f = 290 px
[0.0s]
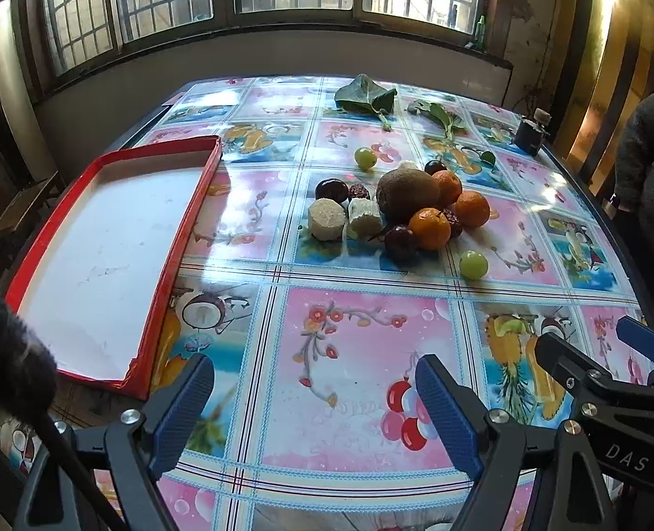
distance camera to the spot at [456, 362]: 7 inches
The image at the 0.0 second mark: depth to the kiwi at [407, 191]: 9 inches
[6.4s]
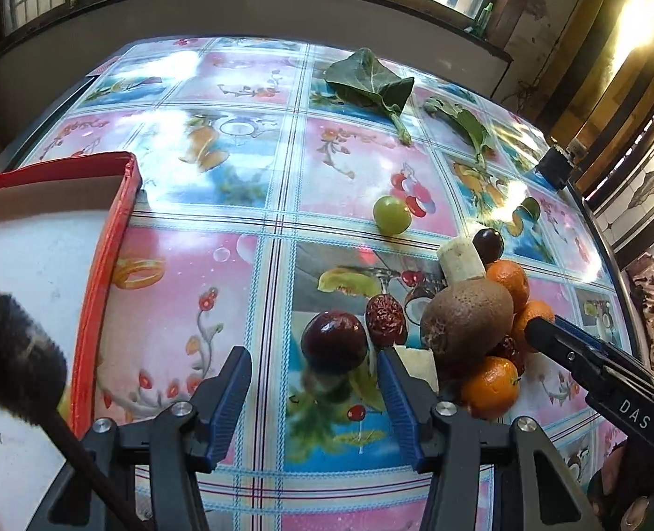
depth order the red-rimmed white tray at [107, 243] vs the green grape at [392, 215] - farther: the green grape
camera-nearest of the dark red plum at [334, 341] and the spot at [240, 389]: the spot at [240, 389]
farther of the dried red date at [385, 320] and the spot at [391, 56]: the spot at [391, 56]
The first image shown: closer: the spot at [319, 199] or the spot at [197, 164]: the spot at [319, 199]
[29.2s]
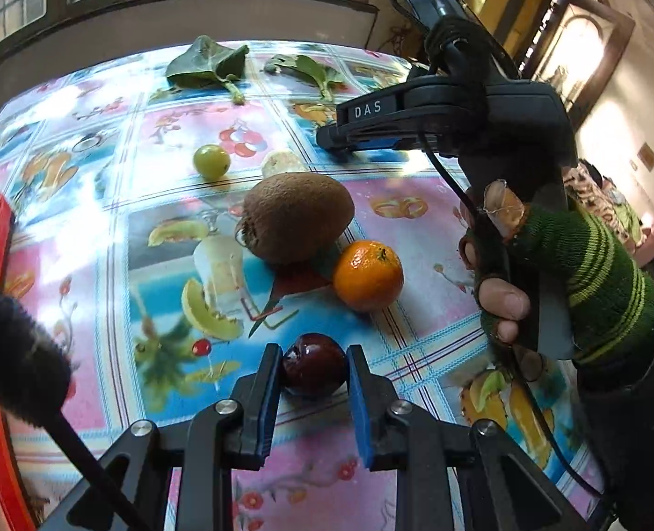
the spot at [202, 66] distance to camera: 11 inches
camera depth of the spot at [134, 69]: 10 inches
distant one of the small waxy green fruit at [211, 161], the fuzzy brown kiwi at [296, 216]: the small waxy green fruit
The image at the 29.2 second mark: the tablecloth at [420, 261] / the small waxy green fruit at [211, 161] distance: 6 inches
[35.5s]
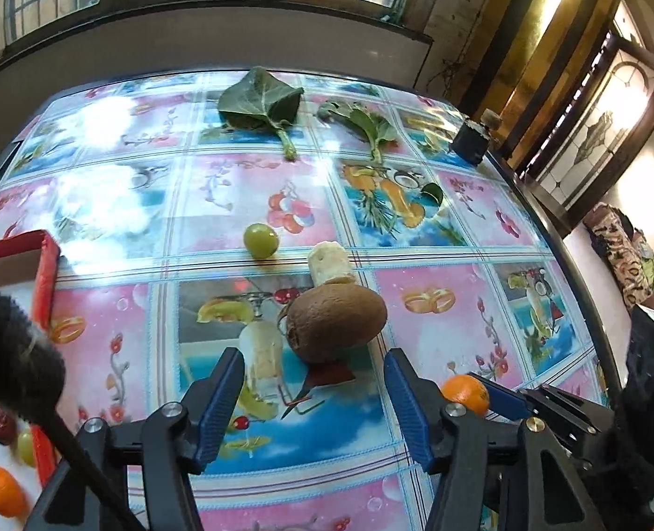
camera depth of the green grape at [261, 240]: 8 inches
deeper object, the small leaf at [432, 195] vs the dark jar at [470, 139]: the dark jar
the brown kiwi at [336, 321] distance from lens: 6 inches
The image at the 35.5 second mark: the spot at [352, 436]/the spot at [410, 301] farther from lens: the spot at [410, 301]
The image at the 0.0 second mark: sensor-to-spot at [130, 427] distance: 2 inches
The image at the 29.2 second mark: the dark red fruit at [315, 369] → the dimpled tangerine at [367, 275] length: 2 inches
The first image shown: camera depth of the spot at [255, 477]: 5 inches
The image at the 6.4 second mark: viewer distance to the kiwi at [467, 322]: 5 inches
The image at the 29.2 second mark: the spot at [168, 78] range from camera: 10 inches
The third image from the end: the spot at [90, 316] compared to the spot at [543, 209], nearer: the spot at [90, 316]
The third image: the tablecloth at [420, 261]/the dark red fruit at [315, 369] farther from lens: the tablecloth
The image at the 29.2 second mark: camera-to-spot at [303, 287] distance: 6 inches
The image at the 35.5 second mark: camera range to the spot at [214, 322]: 7 inches
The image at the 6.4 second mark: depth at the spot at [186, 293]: 5 inches
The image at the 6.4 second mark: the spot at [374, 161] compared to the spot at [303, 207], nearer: the spot at [303, 207]
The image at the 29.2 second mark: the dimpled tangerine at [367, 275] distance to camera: 5 inches
